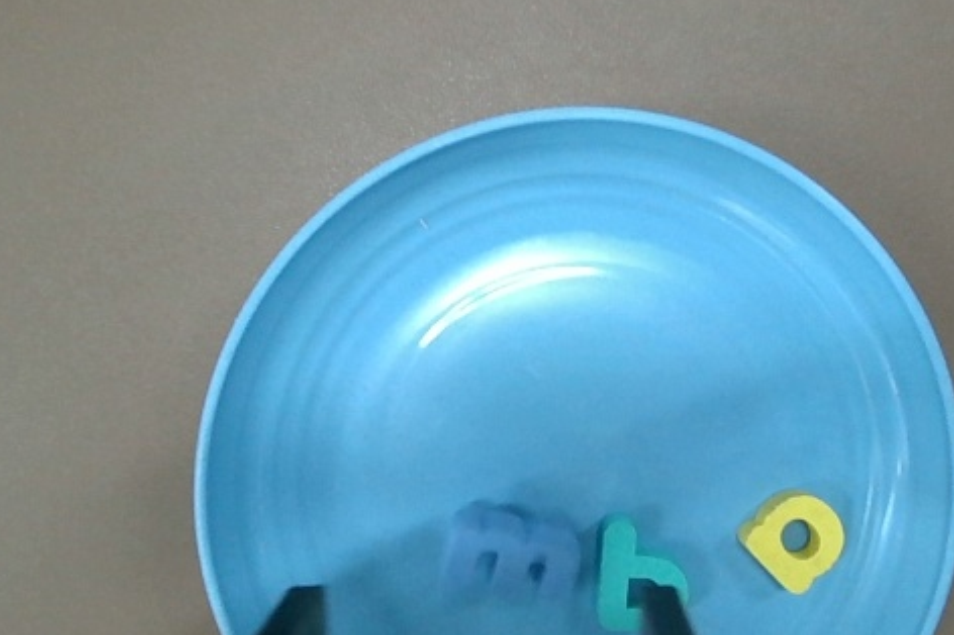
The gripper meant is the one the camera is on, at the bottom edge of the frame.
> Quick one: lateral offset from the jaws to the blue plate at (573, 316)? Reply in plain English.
Just about 0.022 meters to the right.
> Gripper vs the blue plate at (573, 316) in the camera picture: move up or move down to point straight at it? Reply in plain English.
Up, in the image.
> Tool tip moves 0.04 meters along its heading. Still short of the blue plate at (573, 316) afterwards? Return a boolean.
True
